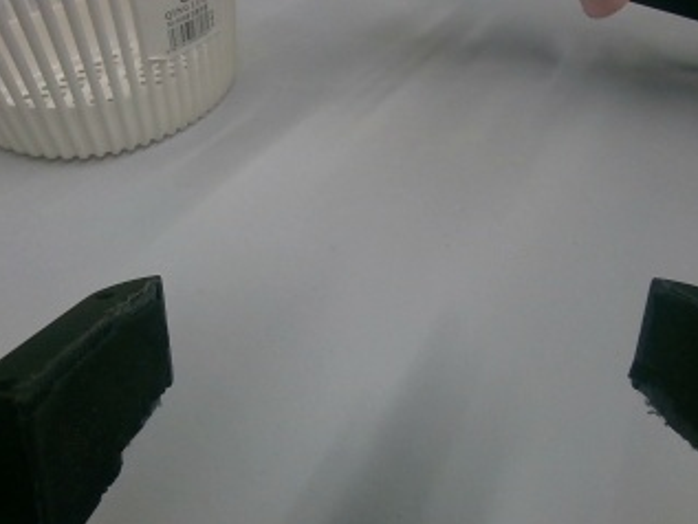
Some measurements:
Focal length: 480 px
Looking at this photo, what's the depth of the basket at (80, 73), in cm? 20.5
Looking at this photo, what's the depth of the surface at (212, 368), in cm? 17.5
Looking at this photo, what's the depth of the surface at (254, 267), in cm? 20.6
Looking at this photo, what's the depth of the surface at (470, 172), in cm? 26.6
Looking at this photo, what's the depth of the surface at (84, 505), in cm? 6.5
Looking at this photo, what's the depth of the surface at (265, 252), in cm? 21.3
